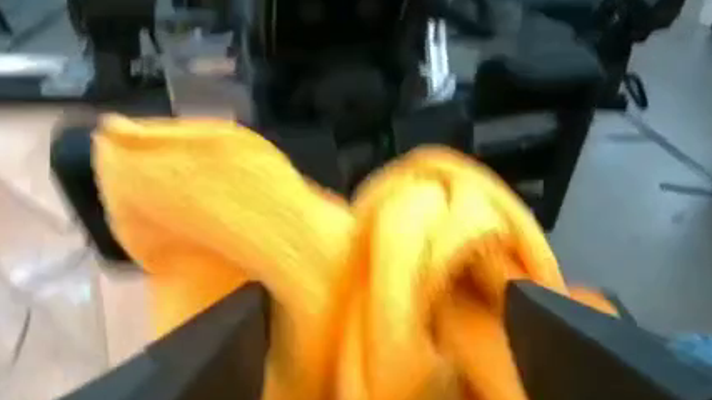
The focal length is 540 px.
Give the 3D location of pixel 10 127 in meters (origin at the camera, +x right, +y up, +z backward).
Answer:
(-0.383, 0.081, -0.583)

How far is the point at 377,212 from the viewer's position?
4.64 inches

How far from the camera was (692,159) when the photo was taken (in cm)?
267.3

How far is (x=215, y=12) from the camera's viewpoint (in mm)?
257

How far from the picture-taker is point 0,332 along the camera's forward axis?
0.330 metres

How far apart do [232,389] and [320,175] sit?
0.104 meters

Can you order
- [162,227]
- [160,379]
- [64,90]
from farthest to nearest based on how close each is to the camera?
[64,90]
[162,227]
[160,379]

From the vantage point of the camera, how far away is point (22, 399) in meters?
0.290

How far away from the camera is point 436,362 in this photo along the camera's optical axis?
4.18 inches

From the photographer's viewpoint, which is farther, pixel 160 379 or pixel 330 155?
pixel 330 155

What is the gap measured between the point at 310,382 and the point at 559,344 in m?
0.048

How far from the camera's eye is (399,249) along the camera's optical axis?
0.362 feet

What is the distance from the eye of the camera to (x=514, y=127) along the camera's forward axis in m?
0.205

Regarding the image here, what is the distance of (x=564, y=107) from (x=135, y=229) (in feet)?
0.504

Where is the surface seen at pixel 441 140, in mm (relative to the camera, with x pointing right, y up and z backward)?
(29, 21, -191)

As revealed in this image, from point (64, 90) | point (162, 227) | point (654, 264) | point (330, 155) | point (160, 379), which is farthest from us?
point (654, 264)

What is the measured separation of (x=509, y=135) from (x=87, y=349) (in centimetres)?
28.1

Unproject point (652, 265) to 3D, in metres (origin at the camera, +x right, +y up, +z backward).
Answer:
(1.046, -0.233, -1.931)

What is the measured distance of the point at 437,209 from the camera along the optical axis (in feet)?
0.382

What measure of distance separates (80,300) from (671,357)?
374mm

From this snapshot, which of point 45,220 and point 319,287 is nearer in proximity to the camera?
point 319,287

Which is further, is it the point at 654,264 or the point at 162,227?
the point at 654,264

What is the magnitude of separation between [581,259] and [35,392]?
6.267ft
